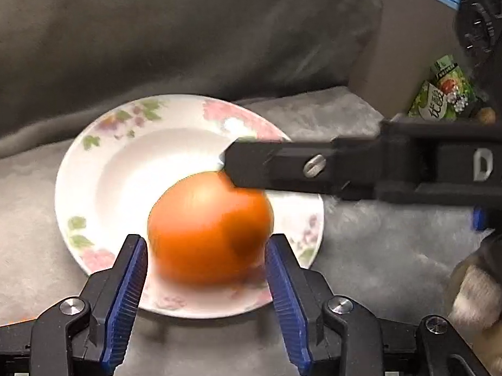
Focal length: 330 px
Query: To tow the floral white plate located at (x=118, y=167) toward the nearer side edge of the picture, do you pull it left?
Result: yes
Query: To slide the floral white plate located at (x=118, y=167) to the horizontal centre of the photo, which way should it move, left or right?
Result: right
